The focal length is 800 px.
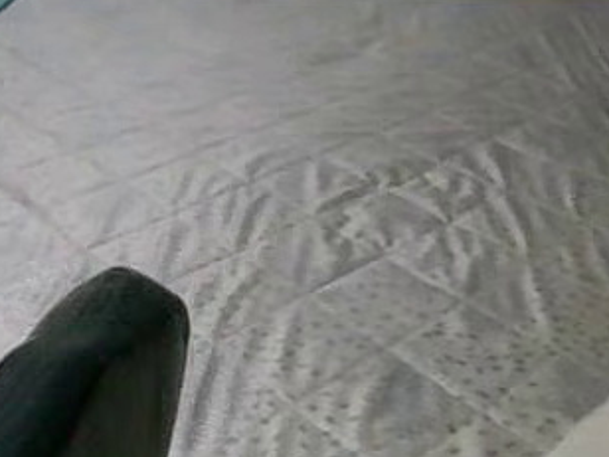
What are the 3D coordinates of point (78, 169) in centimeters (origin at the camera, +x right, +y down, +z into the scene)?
(-24.8, -6.4, 93.0)

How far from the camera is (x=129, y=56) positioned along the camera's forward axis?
1195 millimetres

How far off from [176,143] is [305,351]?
1.300 feet

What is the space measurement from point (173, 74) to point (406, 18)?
0.407 metres

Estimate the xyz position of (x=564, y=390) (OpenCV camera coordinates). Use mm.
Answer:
(208, 130, 621)

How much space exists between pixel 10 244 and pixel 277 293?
0.895 feet

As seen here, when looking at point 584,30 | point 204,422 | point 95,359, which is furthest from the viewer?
point 584,30

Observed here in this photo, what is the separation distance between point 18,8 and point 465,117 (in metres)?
0.761

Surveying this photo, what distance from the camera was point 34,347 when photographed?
0.078 meters

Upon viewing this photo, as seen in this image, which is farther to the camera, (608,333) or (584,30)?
(584,30)

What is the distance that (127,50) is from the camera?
3.990ft

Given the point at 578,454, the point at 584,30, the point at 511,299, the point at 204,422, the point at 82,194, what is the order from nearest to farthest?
the point at 578,454, the point at 204,422, the point at 511,299, the point at 82,194, the point at 584,30

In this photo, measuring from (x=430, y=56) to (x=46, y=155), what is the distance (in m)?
0.555

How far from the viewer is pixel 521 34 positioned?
4.116ft

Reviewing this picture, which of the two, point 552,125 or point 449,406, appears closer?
point 449,406

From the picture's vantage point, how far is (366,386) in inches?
24.78

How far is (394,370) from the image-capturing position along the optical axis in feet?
2.113

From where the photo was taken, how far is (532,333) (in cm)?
68.0

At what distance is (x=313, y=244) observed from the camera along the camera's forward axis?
31.38 inches

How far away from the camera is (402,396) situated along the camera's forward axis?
0.620m

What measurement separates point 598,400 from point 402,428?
6.29 inches

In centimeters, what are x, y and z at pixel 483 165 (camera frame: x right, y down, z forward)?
(20.8, -7.2, 92.2)

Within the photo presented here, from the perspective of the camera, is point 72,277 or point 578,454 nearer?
point 578,454
